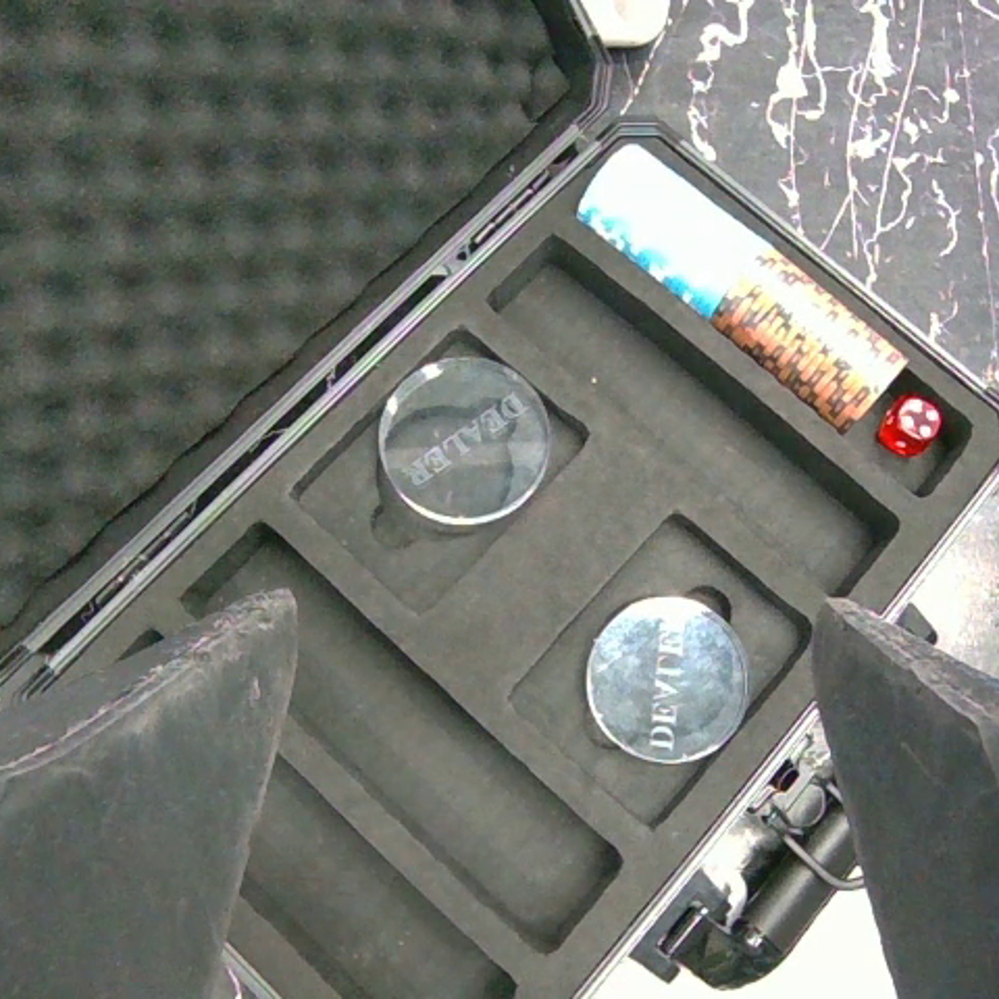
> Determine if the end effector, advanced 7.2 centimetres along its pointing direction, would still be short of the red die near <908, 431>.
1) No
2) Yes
2)
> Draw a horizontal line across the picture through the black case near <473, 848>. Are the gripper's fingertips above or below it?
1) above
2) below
1)
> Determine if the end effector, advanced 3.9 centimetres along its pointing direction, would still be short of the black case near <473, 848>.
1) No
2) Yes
1)
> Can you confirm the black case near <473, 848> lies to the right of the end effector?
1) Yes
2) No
2)
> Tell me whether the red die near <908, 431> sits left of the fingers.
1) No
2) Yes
1)
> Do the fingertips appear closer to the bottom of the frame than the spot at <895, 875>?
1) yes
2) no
2)
